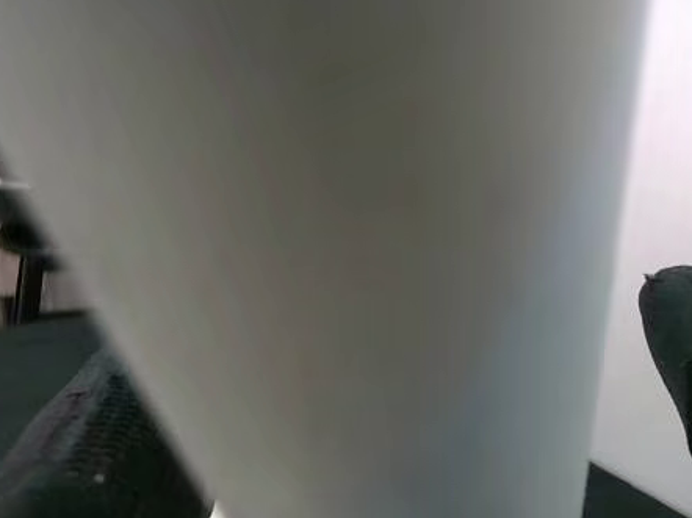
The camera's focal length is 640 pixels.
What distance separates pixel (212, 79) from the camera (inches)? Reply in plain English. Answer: I'd say 2.0 inches.
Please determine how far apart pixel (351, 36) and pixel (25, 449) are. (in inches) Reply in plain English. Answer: Somewhere around 1.9 inches.
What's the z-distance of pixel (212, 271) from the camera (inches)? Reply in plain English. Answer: Somewhere near 2.3 inches.
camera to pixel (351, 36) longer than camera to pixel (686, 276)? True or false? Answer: false
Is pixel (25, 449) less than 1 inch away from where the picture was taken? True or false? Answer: false
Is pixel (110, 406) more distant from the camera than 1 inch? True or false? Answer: true
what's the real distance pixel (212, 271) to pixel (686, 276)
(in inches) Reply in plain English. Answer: Estimated: 2.4 inches.
